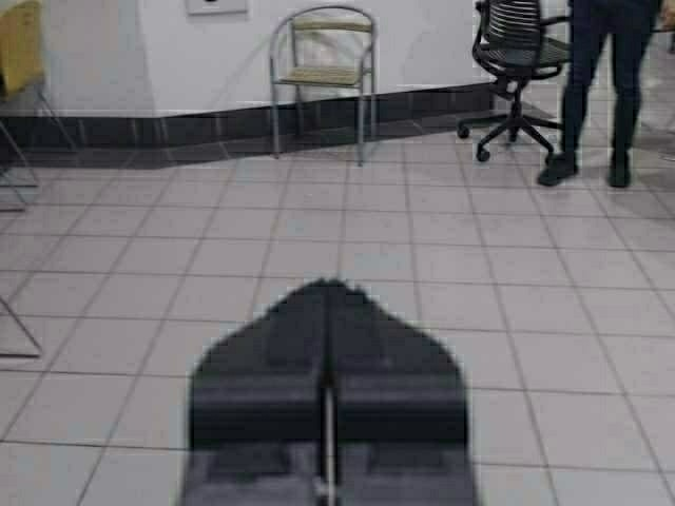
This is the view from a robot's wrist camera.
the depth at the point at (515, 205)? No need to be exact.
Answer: Depth: 279 cm.
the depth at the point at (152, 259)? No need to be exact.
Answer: Depth: 247 cm.
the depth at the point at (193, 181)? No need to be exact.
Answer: Depth: 302 cm.
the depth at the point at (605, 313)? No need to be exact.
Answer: Depth: 215 cm.
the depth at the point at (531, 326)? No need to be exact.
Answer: Depth: 210 cm.
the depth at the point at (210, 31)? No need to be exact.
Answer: Depth: 311 cm.
